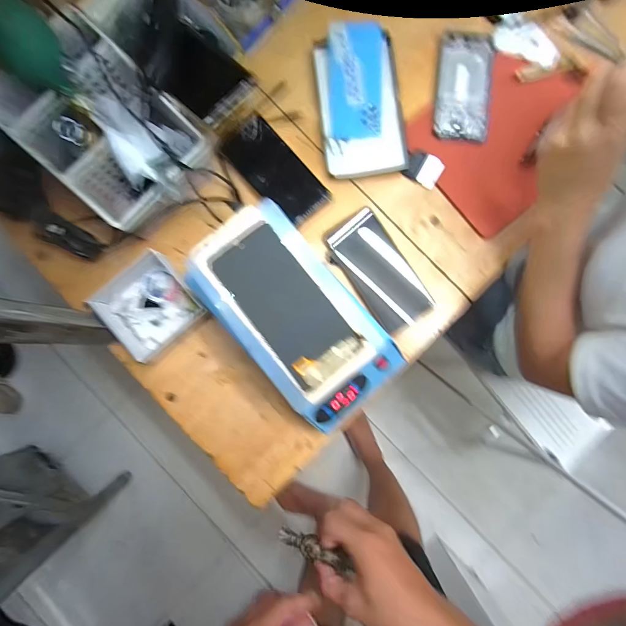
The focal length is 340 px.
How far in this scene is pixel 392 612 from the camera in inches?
12.23

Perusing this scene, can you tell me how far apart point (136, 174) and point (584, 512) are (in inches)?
58.18

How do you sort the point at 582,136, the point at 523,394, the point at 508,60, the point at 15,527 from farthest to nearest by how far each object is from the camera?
the point at 15,527 > the point at 523,394 > the point at 508,60 > the point at 582,136

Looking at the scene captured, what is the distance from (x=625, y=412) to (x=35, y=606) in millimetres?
1572

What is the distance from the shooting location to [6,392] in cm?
113.3

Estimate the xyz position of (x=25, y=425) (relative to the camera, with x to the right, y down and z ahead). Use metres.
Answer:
(-0.953, 0.372, 1.132)

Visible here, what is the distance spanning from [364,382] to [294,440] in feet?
0.43

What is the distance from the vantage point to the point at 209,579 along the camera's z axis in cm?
108.6

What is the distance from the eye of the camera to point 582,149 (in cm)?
32.0

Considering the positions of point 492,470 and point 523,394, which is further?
point 492,470

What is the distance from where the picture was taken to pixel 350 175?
1.540ft

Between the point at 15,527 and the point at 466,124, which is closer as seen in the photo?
the point at 466,124

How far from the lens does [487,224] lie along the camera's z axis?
46.0 cm

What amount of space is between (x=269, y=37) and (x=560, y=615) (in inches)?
63.23

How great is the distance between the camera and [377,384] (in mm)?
405

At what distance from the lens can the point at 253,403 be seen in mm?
454

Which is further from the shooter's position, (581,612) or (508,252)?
(581,612)

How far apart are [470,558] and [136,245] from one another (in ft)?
4.13

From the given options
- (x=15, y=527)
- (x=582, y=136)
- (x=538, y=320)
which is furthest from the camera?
(x=15, y=527)

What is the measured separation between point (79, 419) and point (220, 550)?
2.075 ft

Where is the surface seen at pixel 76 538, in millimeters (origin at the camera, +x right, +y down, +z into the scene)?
(-755, 719, 1092)

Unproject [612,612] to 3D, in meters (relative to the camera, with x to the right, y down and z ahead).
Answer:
(0.916, 0.915, 1.045)

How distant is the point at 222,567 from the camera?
109.4 cm
